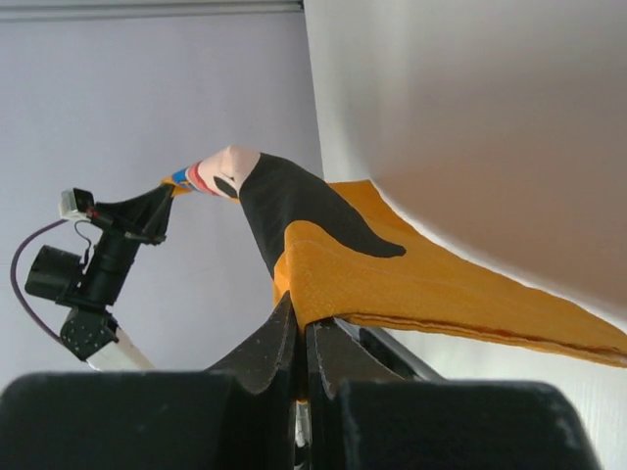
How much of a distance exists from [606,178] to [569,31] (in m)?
0.138

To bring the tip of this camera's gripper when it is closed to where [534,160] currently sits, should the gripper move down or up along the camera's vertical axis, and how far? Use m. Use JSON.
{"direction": "up", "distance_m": 0.103}

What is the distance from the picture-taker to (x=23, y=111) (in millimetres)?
730

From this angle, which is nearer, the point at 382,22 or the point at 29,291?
the point at 29,291

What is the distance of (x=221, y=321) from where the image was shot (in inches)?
39.90

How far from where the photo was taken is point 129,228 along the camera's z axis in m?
0.557

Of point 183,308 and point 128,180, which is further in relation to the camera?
point 183,308

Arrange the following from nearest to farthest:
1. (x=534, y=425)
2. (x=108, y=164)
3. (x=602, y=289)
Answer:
(x=534, y=425) → (x=602, y=289) → (x=108, y=164)

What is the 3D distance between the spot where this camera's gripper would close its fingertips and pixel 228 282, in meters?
0.875

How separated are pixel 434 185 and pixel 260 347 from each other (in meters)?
0.522

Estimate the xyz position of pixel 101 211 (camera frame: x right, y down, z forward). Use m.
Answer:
(-0.316, -0.039, 0.568)

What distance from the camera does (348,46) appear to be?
2.281ft

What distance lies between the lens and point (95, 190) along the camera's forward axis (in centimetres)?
81.3

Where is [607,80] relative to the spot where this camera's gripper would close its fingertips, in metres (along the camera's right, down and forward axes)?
(0.256, -0.155, 0.176)

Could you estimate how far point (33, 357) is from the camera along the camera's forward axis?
0.822 meters

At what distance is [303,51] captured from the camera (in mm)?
905

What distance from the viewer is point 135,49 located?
2.541 ft

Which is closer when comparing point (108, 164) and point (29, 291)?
point (29, 291)

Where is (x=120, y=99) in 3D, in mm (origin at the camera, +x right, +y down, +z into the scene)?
(-399, -288, 788)

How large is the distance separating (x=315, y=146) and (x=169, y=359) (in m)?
0.665

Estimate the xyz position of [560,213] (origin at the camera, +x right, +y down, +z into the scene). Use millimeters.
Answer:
(255, -25, 391)

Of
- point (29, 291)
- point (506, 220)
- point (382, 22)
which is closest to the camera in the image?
point (506, 220)

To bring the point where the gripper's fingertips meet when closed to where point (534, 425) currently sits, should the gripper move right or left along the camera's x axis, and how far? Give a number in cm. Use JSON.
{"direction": "right", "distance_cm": 2.2}

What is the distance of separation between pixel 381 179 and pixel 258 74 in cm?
41.4

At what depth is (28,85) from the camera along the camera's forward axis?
723 mm

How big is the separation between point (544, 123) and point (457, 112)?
125mm

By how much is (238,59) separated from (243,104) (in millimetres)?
96
